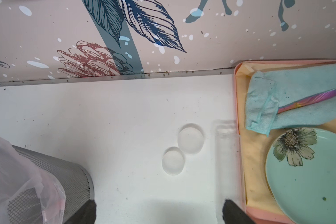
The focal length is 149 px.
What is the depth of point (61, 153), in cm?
43.8
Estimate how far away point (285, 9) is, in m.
0.313
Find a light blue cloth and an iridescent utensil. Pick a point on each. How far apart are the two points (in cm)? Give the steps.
Light blue cloth: pixel (302, 88), depth ~ 36.9 cm
Iridescent utensil: pixel (312, 98), depth ~ 36.1 cm
Difference in the image plane ~ 2.8 cm
Depth difference = 36.9 - 36.1 = 0.8 cm
Straight-line distance = sqrt(difference in the image plane**2 + depth difference**2) = sqrt(2.8**2 + 0.8**2) = 2.9 cm
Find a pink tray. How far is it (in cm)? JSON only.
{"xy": [237, 88], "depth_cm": 40.6}
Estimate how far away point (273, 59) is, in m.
0.430
